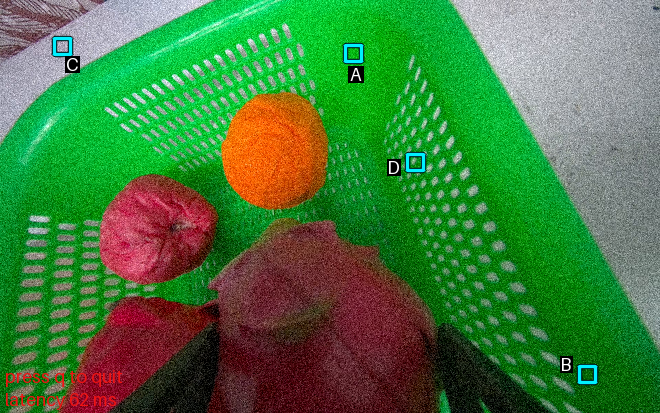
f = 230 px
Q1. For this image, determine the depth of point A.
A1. Estimated at 0.140 m.

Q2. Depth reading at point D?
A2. I'd say 0.138 m.

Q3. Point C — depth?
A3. 0.323 m or so.

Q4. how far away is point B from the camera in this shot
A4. Its depth is about 0.072 m.

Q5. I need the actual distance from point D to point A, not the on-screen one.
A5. Estimated: 0.072 m.

